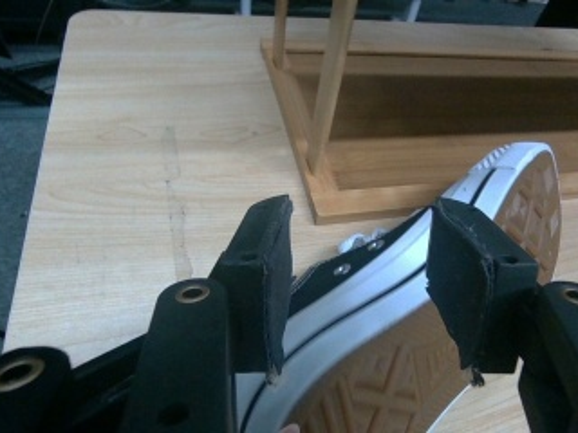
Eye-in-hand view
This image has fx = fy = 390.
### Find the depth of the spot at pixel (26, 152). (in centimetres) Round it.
~115 cm

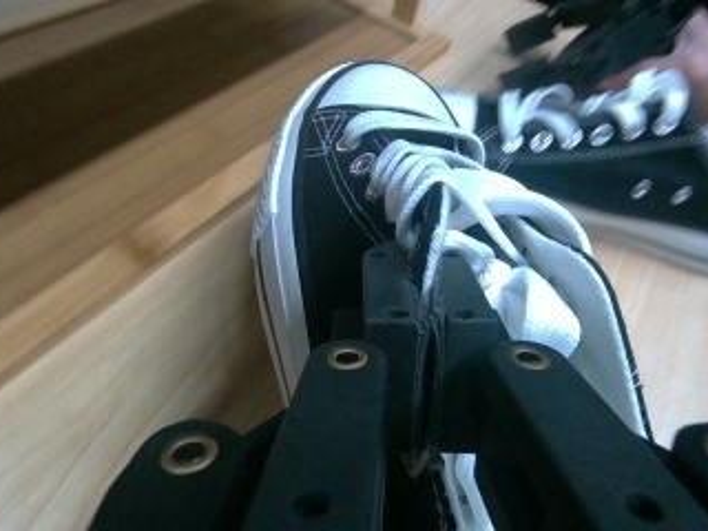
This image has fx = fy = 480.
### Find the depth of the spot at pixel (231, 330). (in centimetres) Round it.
~22 cm

